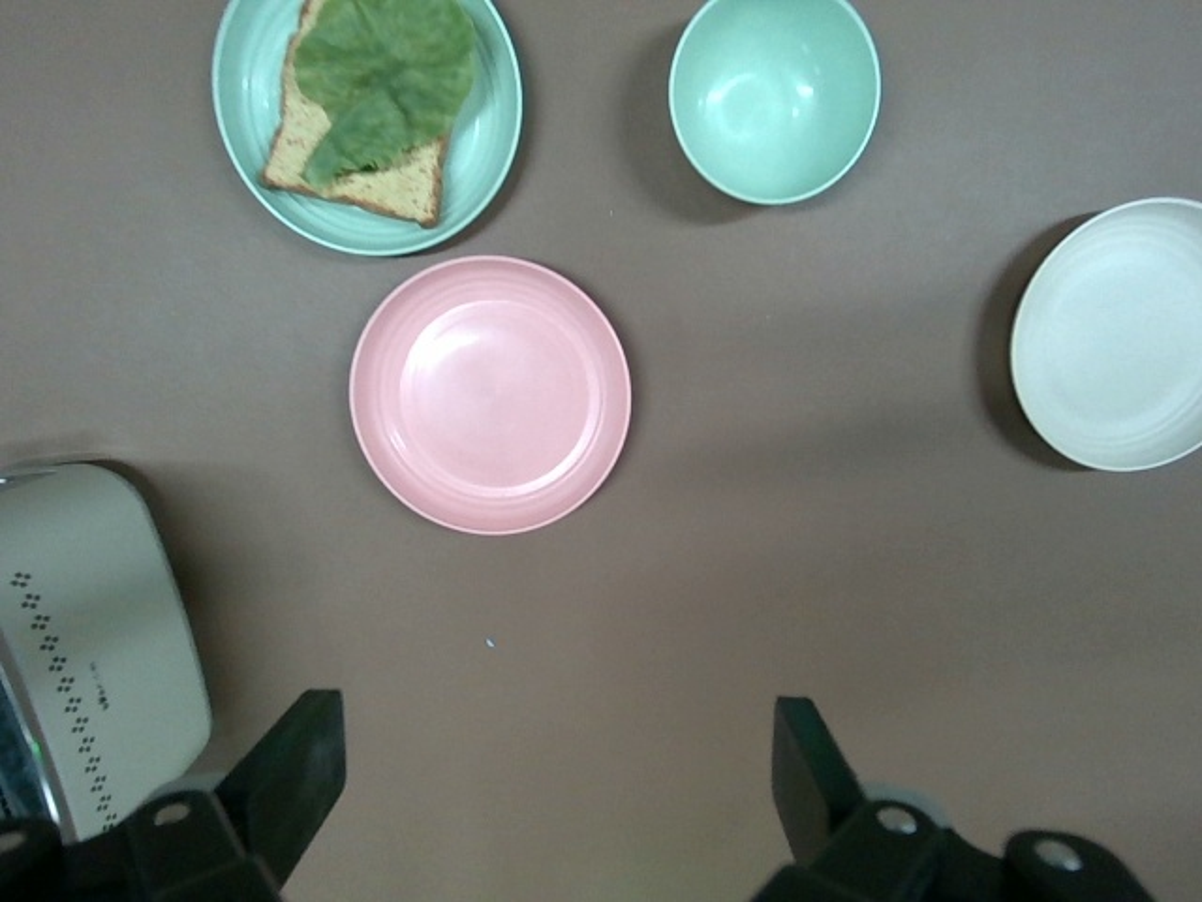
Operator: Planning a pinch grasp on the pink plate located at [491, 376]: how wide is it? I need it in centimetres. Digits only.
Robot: 20.0
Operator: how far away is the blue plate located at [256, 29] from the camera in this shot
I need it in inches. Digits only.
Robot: 18.5
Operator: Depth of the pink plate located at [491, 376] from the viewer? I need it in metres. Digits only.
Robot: 0.536
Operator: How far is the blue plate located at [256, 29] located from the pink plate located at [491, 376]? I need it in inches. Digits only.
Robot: 10.7
